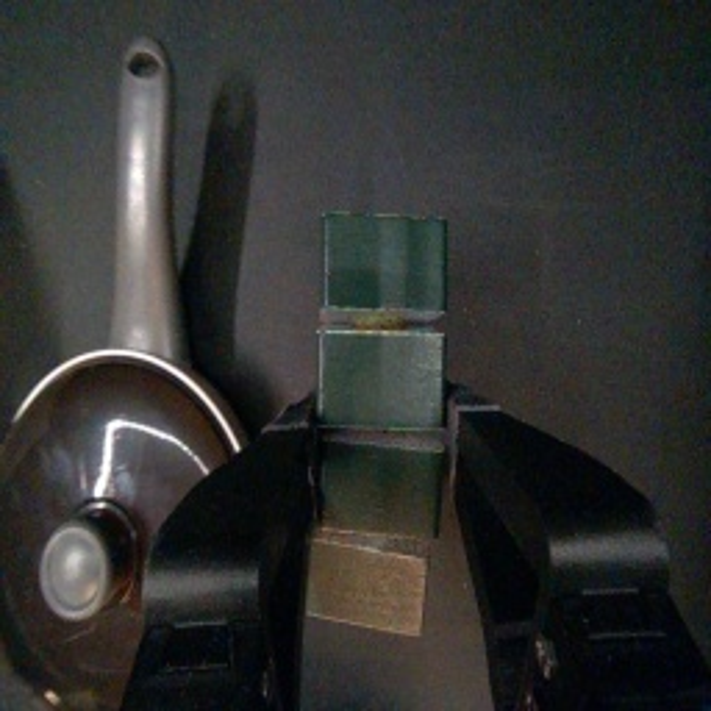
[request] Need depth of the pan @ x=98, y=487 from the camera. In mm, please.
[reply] 152 mm
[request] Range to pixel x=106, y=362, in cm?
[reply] 15.7 cm
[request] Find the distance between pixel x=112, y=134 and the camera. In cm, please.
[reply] 20.0 cm
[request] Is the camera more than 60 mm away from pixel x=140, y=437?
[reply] yes
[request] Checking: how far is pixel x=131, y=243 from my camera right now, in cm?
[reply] 16.2 cm
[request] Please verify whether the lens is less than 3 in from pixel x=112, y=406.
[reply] no
